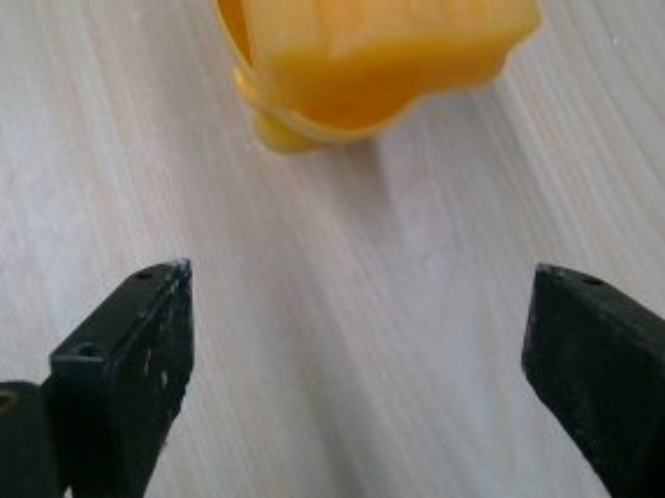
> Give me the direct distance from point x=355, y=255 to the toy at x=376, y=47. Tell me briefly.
They're about 9.0cm apart.
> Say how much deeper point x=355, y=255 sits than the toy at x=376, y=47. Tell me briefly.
Close to 7.4cm.
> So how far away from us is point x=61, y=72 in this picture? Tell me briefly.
I'd say 19.5cm.
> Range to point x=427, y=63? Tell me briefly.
13.0cm from the camera.
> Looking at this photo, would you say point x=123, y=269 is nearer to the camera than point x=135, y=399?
no
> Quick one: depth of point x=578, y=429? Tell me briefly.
Roughly 8.5cm.
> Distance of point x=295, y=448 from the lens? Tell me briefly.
17.6cm from the camera.
